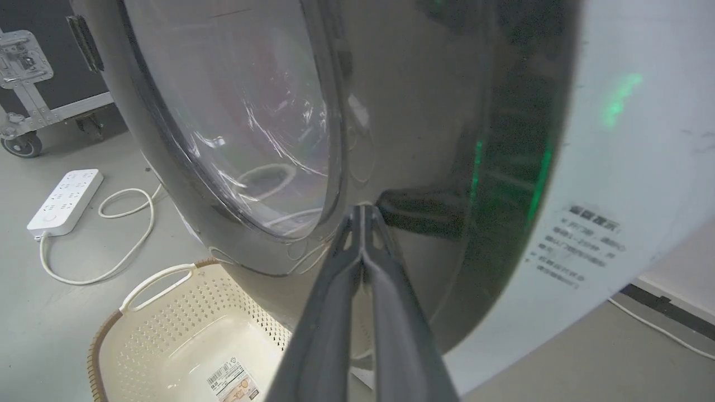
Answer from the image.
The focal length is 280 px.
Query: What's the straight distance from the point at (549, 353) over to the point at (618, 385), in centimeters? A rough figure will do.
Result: ~14 cm.
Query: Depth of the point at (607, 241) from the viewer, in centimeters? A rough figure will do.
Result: ~12 cm.
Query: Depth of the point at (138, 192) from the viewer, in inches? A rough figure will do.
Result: ~31 in.
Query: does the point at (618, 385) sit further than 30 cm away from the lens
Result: Yes.
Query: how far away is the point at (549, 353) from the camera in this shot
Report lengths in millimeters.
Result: ~551 mm.
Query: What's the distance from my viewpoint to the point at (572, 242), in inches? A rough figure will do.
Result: ~5 in.
